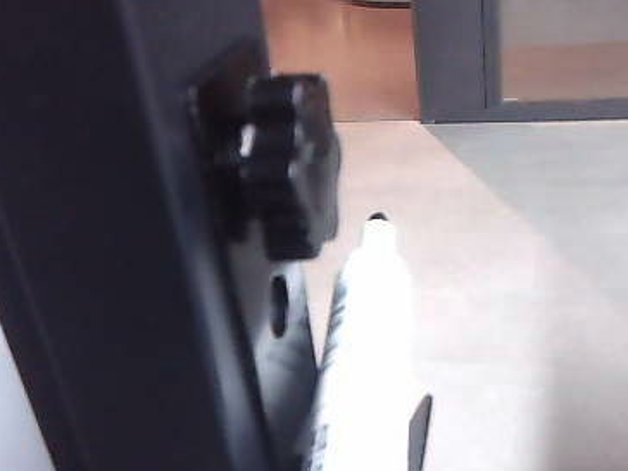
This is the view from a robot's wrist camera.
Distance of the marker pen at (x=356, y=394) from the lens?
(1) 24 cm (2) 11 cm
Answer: (2)
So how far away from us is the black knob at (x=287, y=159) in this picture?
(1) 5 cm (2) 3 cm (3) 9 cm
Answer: (3)
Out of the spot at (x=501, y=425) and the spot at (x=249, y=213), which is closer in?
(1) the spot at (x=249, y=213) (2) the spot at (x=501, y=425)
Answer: (1)
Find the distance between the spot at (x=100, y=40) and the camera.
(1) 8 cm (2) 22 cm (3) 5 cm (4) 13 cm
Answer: (1)
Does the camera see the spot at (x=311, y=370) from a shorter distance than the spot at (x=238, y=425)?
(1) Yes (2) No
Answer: (2)
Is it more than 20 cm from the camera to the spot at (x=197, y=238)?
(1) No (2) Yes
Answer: (1)
